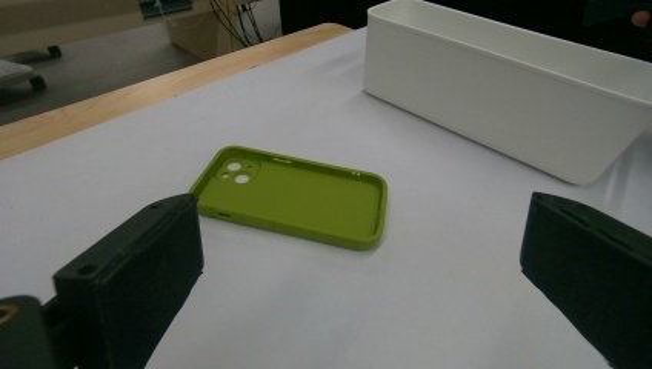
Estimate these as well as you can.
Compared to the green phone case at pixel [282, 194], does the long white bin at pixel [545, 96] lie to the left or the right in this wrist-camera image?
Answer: right
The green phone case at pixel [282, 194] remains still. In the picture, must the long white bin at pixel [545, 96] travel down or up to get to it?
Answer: down
